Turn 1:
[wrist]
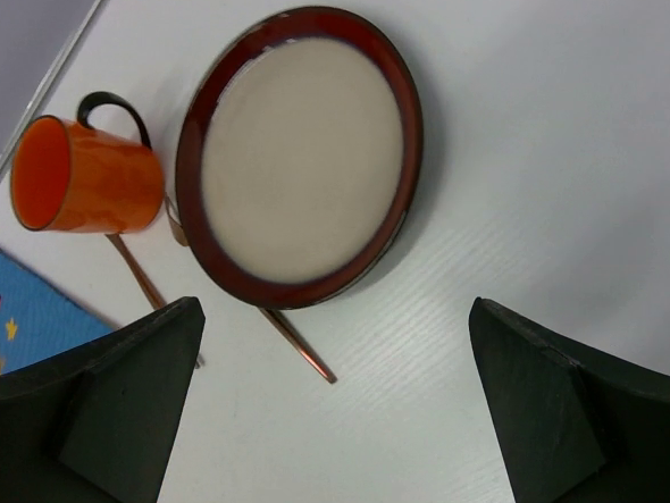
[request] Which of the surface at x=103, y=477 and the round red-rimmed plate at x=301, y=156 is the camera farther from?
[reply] The round red-rimmed plate at x=301, y=156
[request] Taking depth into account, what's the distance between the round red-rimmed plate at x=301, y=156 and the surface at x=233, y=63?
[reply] 3.8 inches
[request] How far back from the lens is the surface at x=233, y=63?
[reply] 13.3 inches
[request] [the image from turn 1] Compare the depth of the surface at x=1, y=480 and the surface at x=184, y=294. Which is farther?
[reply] The surface at x=184, y=294
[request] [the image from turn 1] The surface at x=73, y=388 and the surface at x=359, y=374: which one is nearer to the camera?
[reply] The surface at x=73, y=388
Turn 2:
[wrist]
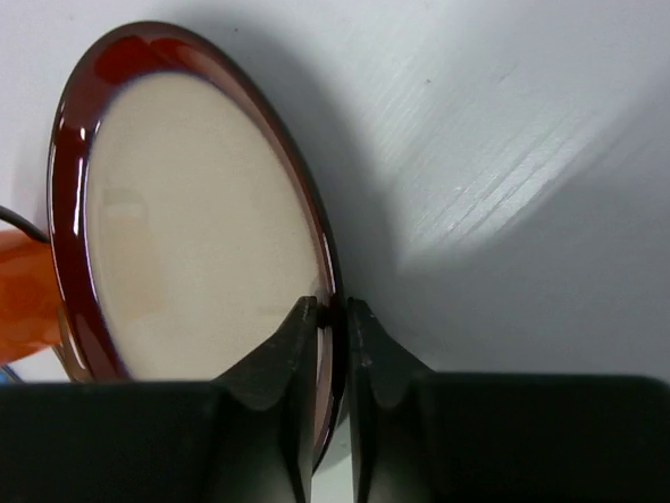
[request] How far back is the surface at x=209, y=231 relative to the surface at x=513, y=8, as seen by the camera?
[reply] 3.0 inches
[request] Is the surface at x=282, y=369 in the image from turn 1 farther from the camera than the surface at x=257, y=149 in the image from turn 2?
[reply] Yes
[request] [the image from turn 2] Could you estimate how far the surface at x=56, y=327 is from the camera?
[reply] 11.3 inches
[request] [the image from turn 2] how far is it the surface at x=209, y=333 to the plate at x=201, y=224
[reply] 2.0 inches
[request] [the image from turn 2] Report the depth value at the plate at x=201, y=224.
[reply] 7.4 inches
